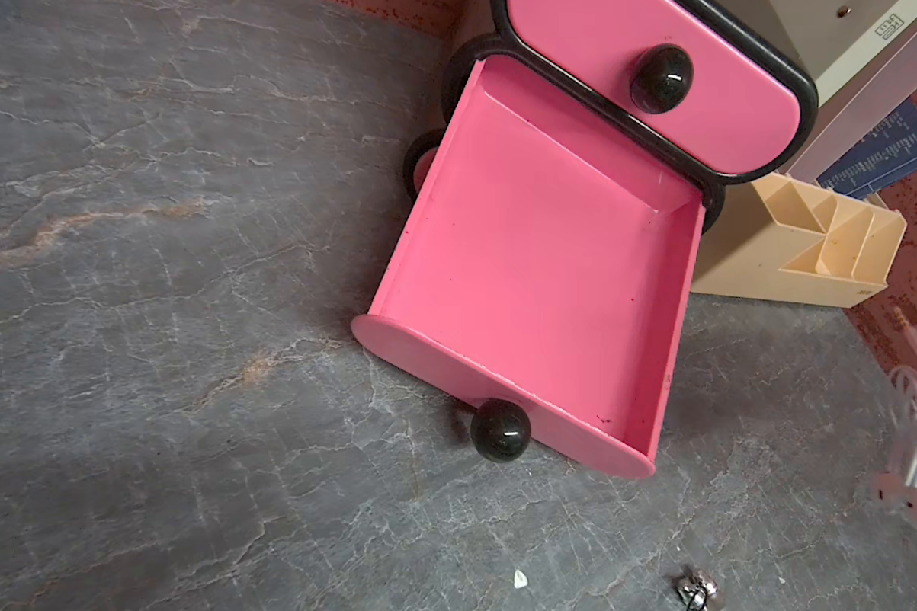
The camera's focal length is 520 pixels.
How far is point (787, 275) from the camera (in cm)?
50.8
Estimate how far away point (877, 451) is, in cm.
50.7
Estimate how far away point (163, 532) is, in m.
0.208
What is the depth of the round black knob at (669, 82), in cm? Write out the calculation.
Actual size ≈ 2.9 cm
Edges: (635, 70), (689, 89)
Apparent size = √((689 - 635)² + (89 - 70)²) = 57 px
Distance from the camera = focal length × actual size / apparent size = 520 × 2.9 / 57 = 26.5 cm
